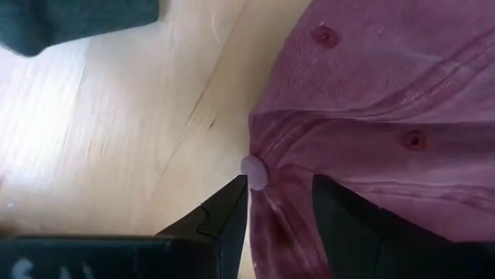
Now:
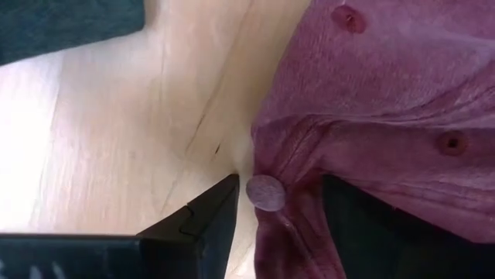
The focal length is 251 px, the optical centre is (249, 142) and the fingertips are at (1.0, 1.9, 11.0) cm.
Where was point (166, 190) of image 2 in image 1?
[167, 155]
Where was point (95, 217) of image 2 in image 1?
[107, 173]
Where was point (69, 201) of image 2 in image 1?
[86, 159]
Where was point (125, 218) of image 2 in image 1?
[132, 176]
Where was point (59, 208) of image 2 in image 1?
[77, 165]
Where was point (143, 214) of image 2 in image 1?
[147, 174]
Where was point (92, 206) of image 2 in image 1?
[105, 164]
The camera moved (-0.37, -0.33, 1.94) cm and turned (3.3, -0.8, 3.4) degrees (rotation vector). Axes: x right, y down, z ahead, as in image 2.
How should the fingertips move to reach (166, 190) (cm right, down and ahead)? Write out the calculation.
Same point in image 1: (167, 155)
Lens distortion: small
Corrected for the turn = (167, 155) rotated by (-3.3, 0.8, -3.4) degrees = (172, 174)
Shift in y = 174 - 190 = -16 px
Pixels from centre = 174 - 142 = 32 px
Depth = (focal length * move down - pixels from centre * move ahead) / shift = (251 * (-0.33) - 32 * 1.94) / (-16) = (-82.83 - 62.08) / (-16) = -144.91 / (-16) = 9.1 cm
Right of the camera = (x - centre x) * depth / focal length = (166 - 249) * 9.1 / 251 = -3.0 cm
Down from the camera = (y - centre y) * depth / focal length = (190 - 142) * 9.1 / 251 = 1.7 cm
From the fingertips = (right, down, depth) - fingertips = (-3.0, 1.7, 9.1) - (1.0, 1.9, 11.0) = (-4.0, -0.2, -1.9) cm
Would closing now pinch that exact spot? maybe
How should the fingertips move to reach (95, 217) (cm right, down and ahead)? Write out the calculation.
Same point in image 1: (107, 173)
Lens distortion: small
Corrected for the turn = (107, 173) rotated by (-3.3, 0.8, -3.4) degrees = (113, 196)
Shift in y = 196 - 217 = -21 px
Pixels from centre = 196 - 142 = 54 px
Depth = (focal length * move down - pixels from centre * move ahead) / shift = (251 * (-0.33) - 54 * 1.94) / (-21) = (-82.83 - 104.76) / (-21) = -187.59 / (-21) = 8.9 cm
Right of the camera = (x - centre x) * depth / focal length = (95 - 249) * 8.9 / 251 = -5.5 cm
Down from the camera = (y - centre y) * depth / focal length = (217 - 142) * 8.9 / 251 = 2.7 cm
From the fingertips = (right, down, depth) - fingertips = (-5.5, 2.7, 8.9) - (1.0, 1.9, 11.0) = (-6.5, 0.8, -2.1) cm
Would closing now pinch that exact spot? no
